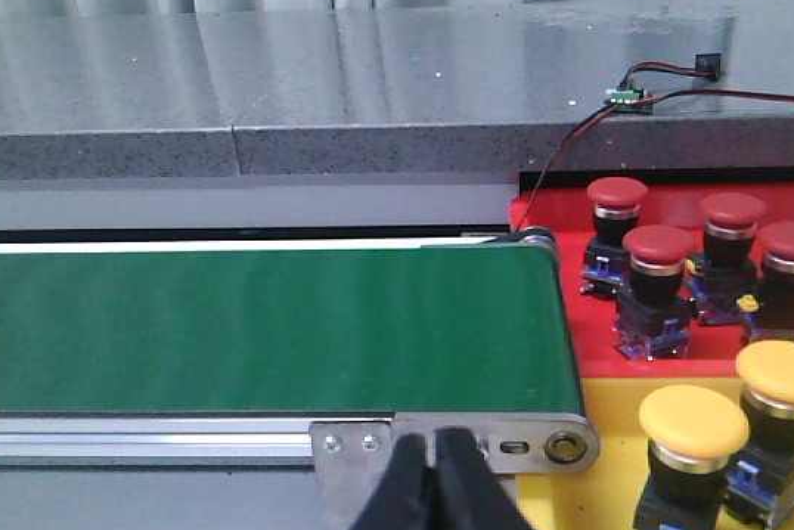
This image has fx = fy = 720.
(1) If a grasp were aimed at the exact centre of this view, on which side of the red button seen at (x=654, y=244) would the gripper close, right or left?
1) right
2) left
Solution: 2
(2) The red button seen at (x=654, y=244) would linger in the frame longest under a pan in which direction, left or right?
1) left
2) right
Solution: 2
